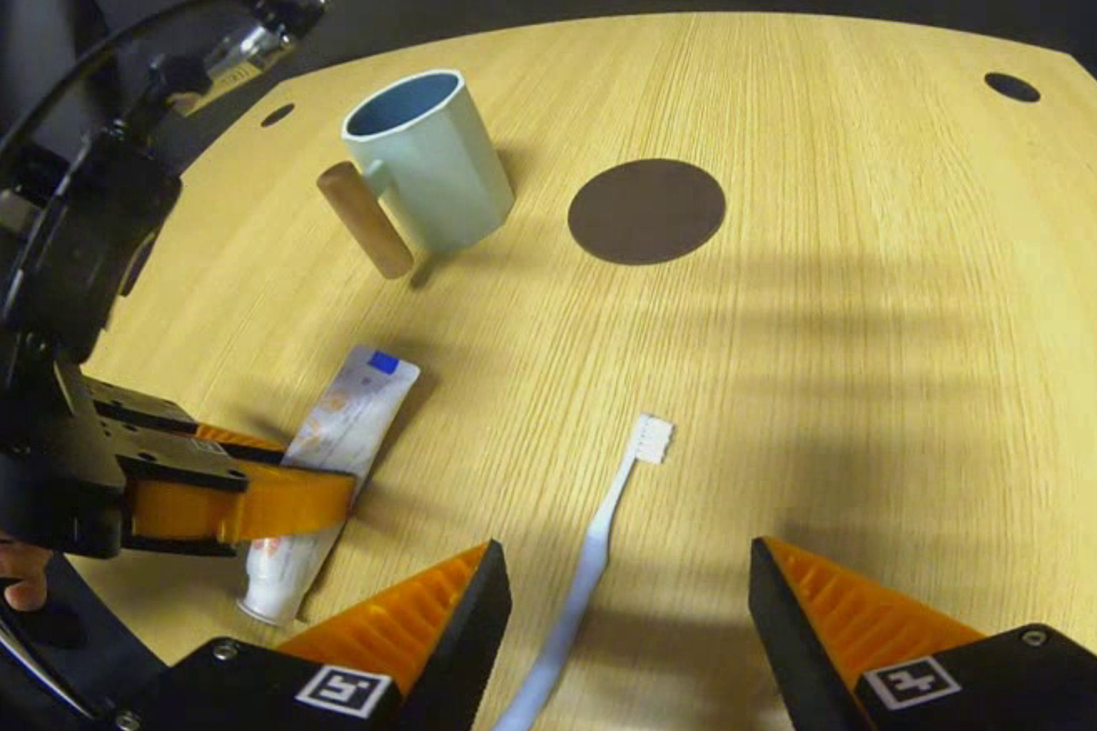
Give me the depth of the dark round coaster at (647, 209). [mm]
=> about 314mm
From this vantage point, how far off is the cup at (431, 176)? [mm]
=> about 281mm
Depth of the white toothbrush at (653, 429) from the viewer? [mm]
=> about 225mm
